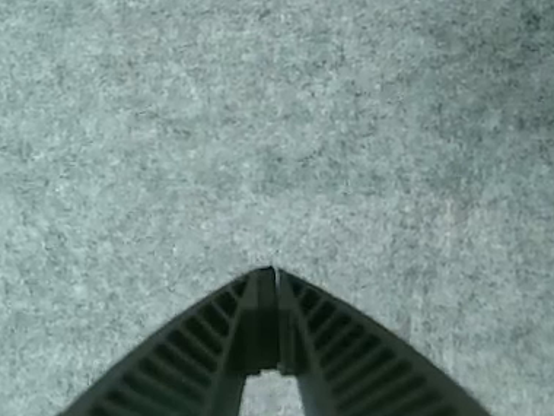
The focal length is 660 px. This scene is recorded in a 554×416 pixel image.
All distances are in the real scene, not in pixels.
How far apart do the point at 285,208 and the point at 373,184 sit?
0.122 ft

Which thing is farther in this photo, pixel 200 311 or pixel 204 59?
pixel 204 59

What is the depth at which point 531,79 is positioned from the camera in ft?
0.786

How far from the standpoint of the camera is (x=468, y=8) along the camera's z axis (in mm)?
243

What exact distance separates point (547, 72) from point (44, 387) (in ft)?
0.803

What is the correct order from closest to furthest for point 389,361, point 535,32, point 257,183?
1. point 389,361
2. point 535,32
3. point 257,183

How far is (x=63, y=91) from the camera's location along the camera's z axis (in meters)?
0.286

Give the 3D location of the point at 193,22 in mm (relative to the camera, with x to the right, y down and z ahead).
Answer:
(-35, -76, 271)

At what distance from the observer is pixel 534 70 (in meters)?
0.239

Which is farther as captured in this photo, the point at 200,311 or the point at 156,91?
the point at 156,91

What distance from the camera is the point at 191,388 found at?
100mm

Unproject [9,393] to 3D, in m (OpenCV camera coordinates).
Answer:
(-0.116, 0.081, 0.300)

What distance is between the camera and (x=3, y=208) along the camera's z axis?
296mm

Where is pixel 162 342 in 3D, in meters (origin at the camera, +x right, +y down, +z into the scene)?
(-0.019, 0.022, 0.110)

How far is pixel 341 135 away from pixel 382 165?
2.0 cm

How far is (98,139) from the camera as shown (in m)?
0.283

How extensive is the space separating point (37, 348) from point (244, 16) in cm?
16.8

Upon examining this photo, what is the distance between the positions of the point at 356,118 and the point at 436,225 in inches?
2.03

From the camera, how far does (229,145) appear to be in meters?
0.269

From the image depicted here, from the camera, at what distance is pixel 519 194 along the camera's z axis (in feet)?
0.794

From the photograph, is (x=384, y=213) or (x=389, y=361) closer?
(x=389, y=361)

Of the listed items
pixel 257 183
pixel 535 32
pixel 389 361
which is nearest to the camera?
pixel 389 361
